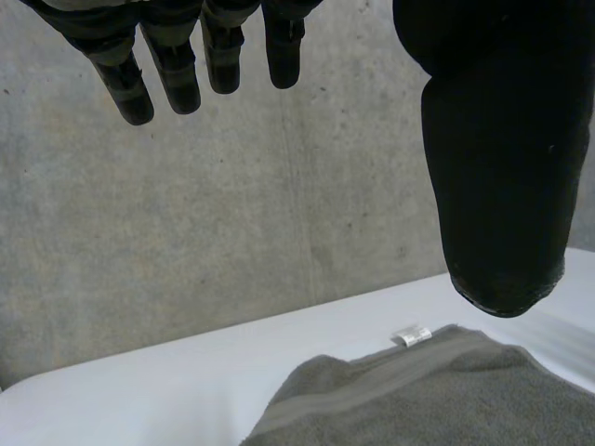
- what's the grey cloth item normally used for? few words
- Drying or wiping things
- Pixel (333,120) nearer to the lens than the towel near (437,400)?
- no
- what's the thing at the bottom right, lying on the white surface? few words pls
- A grey towel
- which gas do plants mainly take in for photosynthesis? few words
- Carbon dioxide
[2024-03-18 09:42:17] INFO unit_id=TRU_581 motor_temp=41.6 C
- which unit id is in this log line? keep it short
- TRU_581
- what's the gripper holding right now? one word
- Nothing
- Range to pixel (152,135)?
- ~633 mm
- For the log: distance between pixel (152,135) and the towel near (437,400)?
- ~587 mm
